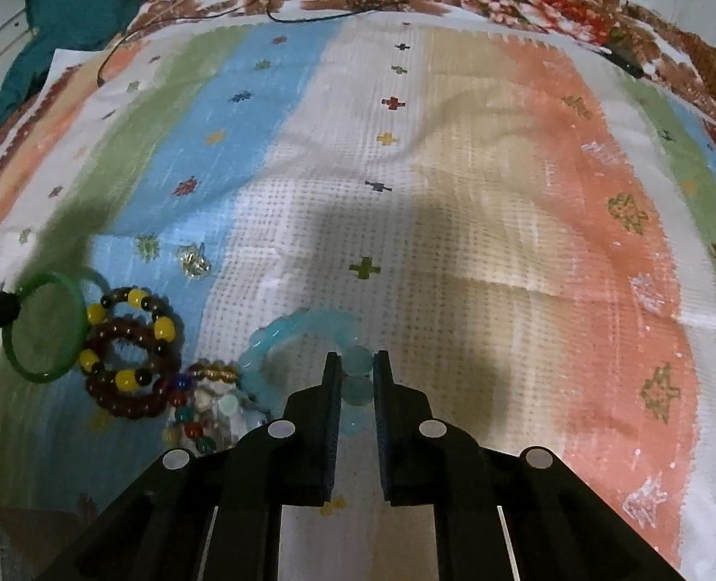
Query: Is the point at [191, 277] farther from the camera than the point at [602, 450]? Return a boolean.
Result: True
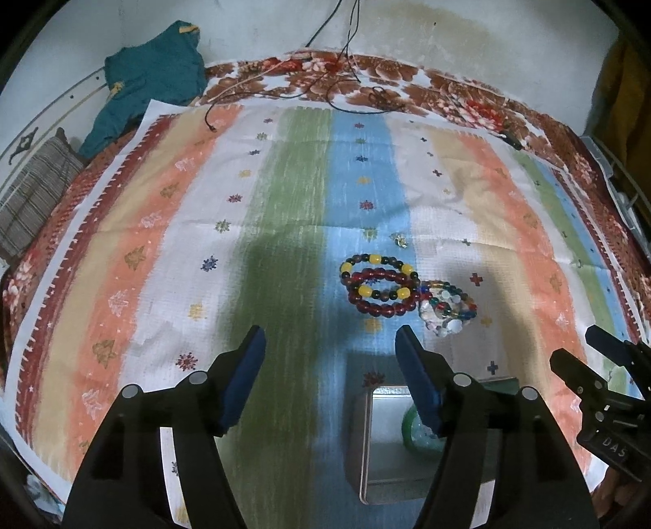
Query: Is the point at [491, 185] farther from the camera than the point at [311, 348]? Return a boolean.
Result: True
